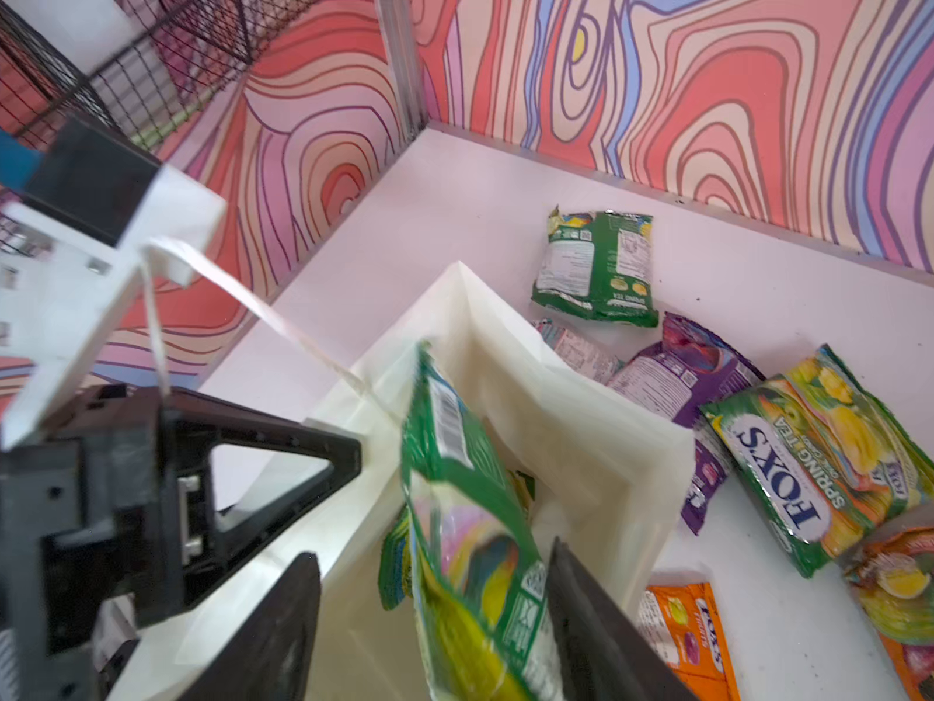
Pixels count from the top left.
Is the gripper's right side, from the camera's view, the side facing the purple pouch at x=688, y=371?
Yes.
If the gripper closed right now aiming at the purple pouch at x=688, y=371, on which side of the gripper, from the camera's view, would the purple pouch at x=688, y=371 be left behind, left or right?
Right.
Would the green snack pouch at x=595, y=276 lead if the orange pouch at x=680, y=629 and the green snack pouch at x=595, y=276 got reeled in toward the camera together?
No.
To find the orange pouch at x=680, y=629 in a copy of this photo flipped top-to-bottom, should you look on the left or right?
Right.
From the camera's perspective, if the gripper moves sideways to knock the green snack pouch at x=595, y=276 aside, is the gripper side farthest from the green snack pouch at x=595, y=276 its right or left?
Left.
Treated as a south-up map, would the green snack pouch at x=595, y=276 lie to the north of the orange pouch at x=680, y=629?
No.
